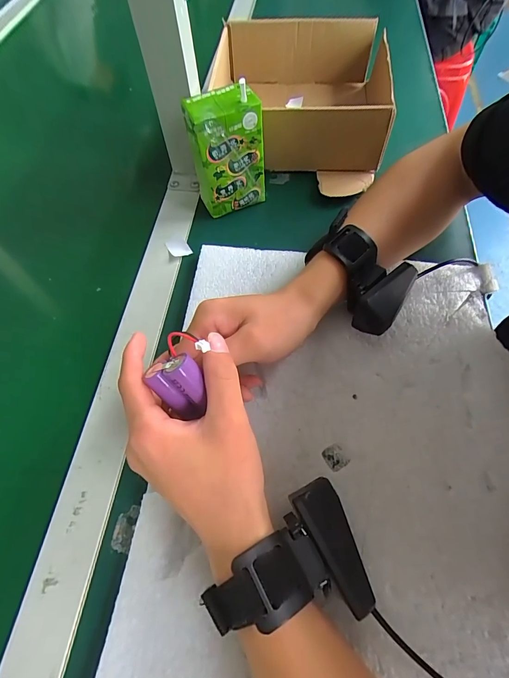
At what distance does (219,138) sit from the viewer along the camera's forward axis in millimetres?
319

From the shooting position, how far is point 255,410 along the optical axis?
277 mm

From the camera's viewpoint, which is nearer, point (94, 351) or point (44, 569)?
point (44, 569)

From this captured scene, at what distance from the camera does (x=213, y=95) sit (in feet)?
1.019

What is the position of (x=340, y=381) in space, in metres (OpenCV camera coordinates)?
(0.071, 0.035, 0.289)

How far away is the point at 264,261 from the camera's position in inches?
13.61

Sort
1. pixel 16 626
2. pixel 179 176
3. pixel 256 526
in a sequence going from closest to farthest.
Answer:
pixel 256 526 → pixel 16 626 → pixel 179 176

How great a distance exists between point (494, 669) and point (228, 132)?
426mm

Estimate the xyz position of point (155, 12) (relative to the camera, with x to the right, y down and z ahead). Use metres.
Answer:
(-0.080, -0.263, 0.281)

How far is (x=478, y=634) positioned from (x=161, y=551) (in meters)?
0.201

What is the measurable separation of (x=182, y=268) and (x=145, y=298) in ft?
0.167

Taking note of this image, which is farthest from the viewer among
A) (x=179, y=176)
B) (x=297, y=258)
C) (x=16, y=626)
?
(x=179, y=176)

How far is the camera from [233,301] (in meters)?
0.248

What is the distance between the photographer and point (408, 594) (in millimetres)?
219

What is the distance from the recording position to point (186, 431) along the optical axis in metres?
0.197

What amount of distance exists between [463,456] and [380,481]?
0.064 meters

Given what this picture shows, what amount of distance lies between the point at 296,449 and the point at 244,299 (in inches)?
4.69

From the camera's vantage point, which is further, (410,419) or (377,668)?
(410,419)

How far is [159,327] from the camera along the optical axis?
327 millimetres

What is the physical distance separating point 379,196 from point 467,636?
32.3 centimetres

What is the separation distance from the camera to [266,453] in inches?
10.30

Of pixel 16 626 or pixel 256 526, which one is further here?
pixel 16 626

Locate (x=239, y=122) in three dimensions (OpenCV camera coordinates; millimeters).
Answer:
(-13, -194, 313)
